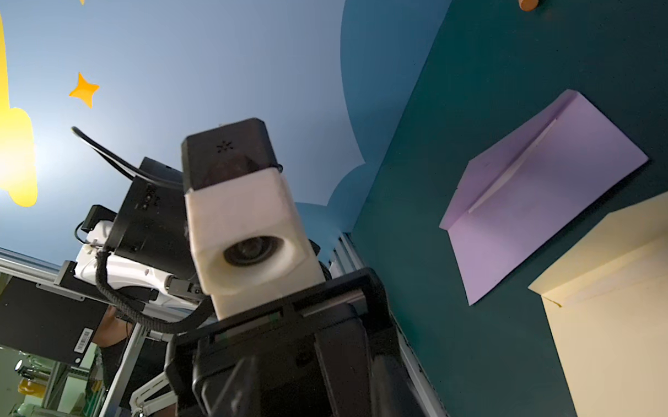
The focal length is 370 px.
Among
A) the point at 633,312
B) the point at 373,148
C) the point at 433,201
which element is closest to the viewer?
the point at 633,312

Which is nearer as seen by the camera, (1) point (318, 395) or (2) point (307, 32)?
(1) point (318, 395)

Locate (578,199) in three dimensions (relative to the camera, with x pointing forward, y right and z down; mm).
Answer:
(364, 225, -10)

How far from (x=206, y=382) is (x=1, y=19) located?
79.4 cm

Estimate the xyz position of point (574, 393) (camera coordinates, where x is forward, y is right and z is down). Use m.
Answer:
(0.322, 0.187, 0.133)

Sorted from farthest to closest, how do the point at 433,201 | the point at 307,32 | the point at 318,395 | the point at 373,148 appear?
the point at 373,148 > the point at 307,32 > the point at 433,201 > the point at 318,395

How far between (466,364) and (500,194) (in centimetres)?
18.2

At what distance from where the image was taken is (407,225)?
0.623m

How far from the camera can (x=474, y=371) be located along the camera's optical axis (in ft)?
1.370

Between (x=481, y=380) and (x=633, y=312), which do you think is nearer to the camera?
(x=633, y=312)

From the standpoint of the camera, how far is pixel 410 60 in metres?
0.752

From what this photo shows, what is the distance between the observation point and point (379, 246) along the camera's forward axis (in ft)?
2.258

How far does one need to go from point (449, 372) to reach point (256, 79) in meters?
0.561

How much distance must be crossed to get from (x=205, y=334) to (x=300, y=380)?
0.045m

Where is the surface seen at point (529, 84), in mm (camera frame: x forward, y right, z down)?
(464, 238, -145)

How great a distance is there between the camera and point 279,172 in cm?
12.2

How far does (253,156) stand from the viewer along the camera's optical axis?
12.3 centimetres

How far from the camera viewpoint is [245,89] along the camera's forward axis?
0.705 m

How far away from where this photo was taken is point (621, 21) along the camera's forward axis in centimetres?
37.3

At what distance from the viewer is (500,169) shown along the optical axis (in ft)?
1.501

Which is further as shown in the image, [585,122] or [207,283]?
[585,122]

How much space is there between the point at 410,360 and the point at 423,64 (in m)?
0.530

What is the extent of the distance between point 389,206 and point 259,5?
0.434 meters
